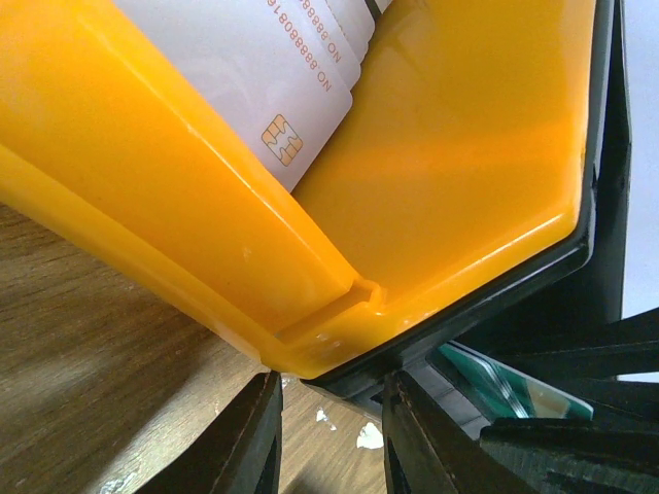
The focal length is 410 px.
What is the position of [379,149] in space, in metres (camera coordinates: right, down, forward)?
(0.013, -0.026, 0.103)

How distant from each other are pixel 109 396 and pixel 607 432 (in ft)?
0.354

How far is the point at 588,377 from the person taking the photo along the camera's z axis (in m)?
0.111

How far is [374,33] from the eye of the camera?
132mm

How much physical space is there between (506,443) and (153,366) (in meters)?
0.086

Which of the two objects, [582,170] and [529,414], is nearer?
[582,170]

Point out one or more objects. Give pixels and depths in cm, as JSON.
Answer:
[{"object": "yellow bin", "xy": [463, 185], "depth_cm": 8.5}]

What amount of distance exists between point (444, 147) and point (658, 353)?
7.2 cm

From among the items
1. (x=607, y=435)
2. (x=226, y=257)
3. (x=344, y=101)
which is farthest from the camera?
(x=344, y=101)

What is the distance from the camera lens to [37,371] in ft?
0.251

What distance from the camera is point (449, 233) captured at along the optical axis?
81mm

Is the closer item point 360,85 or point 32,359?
point 32,359

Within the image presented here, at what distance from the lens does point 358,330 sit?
0.261 feet

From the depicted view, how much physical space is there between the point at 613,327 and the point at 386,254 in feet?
0.224

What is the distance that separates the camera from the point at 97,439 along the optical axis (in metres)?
0.085

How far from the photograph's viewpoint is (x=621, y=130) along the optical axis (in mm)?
195

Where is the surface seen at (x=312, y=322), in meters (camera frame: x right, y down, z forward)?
(-0.003, 0.014, 0.077)

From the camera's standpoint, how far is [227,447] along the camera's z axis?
0.060 metres
